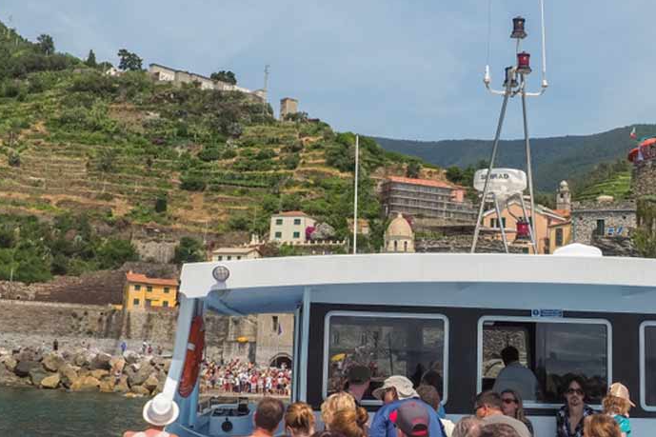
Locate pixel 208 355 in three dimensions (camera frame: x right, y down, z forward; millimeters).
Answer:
(-8477, 9810, 64315)

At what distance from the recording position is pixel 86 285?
7567cm

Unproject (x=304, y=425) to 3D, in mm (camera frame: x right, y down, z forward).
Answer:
(-151, 1345, 5795)

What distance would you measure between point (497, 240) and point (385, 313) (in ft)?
132

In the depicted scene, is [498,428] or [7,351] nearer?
[498,428]

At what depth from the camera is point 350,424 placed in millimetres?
5105

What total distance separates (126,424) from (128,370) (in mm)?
21662

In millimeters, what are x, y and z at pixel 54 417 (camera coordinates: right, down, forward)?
(-9700, 7128, 32607)

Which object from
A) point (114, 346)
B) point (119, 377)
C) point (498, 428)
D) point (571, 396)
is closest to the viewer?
point (498, 428)

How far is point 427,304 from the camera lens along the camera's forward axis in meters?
8.27

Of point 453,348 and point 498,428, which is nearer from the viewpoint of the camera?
point 498,428

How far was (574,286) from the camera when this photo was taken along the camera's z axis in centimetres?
796

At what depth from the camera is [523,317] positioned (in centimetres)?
826

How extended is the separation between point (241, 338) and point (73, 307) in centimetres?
1563

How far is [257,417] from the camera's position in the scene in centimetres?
598

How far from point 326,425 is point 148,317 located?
6535cm

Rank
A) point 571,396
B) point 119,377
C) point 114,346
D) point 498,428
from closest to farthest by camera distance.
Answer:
point 498,428 < point 571,396 < point 119,377 < point 114,346

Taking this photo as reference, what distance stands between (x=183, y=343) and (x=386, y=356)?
194cm

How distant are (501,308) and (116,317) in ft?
212

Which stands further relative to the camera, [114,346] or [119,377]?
[114,346]

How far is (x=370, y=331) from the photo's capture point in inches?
326

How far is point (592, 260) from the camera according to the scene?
304 inches

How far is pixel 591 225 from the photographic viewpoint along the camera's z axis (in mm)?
62679
